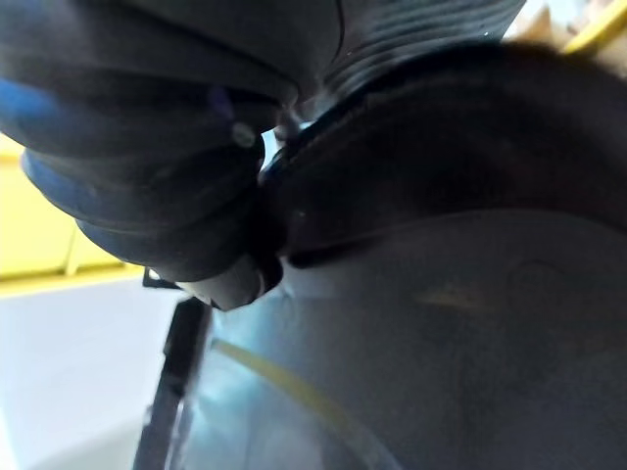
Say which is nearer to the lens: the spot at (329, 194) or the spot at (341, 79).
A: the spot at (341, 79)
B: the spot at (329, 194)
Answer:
A
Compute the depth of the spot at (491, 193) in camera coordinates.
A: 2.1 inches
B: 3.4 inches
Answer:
B
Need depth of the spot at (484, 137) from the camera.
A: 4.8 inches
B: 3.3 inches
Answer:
B
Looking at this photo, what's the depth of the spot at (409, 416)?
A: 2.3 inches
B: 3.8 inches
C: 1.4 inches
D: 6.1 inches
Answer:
B
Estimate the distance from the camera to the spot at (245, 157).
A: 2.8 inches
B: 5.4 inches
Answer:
A
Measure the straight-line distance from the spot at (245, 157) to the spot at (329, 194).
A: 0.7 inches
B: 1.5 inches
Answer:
B
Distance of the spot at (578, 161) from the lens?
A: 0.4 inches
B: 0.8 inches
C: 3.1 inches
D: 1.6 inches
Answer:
C
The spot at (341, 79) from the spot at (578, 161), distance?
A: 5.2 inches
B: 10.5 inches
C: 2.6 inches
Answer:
C
